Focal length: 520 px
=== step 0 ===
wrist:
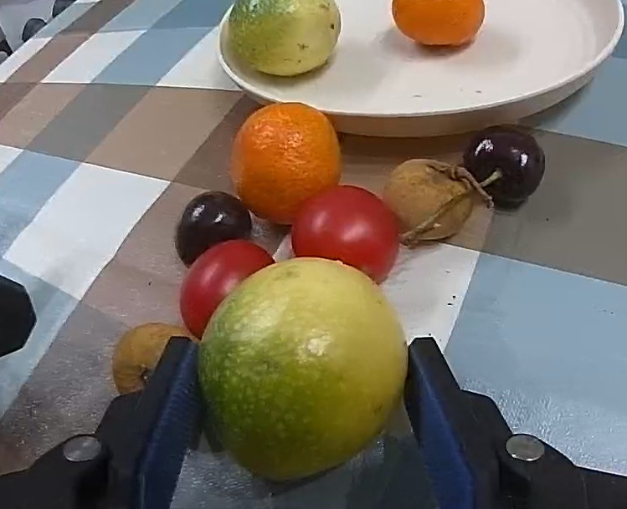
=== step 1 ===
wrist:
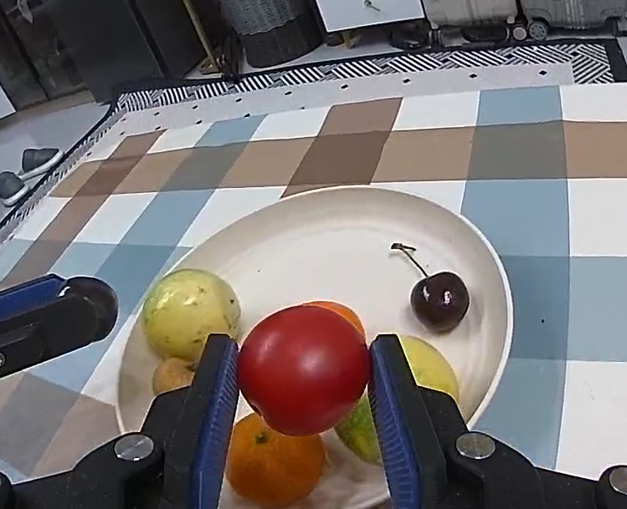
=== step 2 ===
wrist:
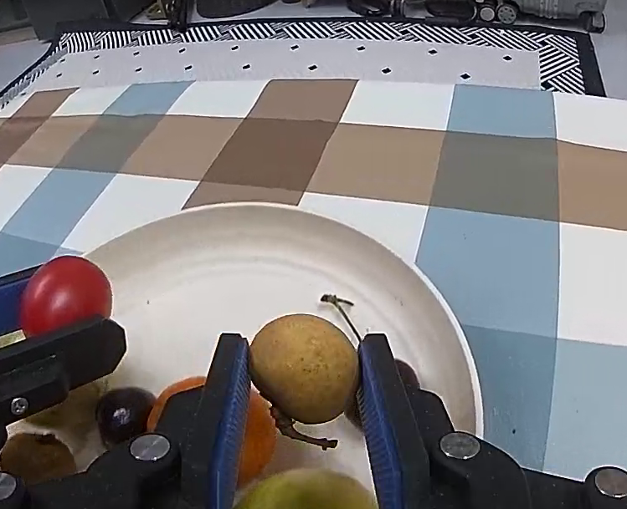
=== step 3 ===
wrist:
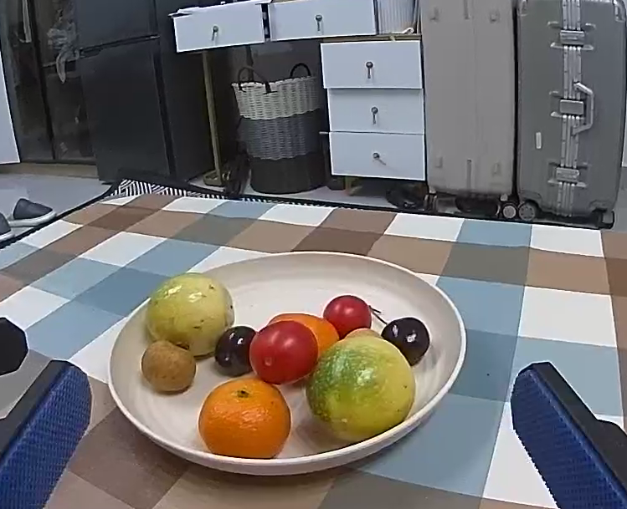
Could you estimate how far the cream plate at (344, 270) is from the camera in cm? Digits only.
39.2

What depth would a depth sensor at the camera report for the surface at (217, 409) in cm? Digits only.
23.3

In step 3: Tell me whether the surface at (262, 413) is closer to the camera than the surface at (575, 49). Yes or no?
yes

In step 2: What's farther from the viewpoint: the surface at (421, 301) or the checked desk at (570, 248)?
checked desk at (570, 248)

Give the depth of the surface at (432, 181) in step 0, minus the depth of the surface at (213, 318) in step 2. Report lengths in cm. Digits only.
-7.2

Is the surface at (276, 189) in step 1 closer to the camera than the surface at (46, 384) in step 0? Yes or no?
no

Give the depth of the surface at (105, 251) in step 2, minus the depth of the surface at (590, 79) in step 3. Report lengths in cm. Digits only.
-116.9

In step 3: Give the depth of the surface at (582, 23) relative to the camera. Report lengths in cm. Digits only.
134.7

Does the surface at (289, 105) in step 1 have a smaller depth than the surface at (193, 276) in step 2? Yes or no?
no

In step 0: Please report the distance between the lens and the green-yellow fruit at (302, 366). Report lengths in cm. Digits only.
10.6

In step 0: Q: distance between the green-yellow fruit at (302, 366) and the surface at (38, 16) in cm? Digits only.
288.0

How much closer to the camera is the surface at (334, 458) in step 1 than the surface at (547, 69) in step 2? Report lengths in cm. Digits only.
101.4

